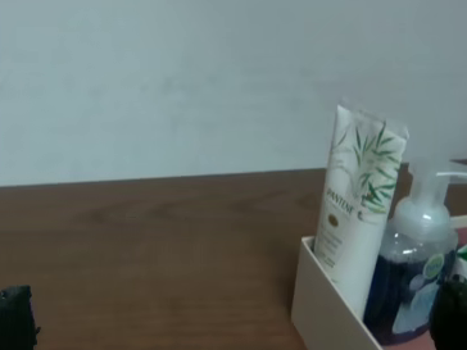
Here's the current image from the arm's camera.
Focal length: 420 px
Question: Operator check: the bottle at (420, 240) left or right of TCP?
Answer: From what I can see, right.

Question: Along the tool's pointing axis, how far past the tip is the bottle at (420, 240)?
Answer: I'd say 19.7 cm.

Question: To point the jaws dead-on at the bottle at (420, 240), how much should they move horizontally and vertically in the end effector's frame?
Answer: You'd move 15.5 cm right and 13.2 cm down.

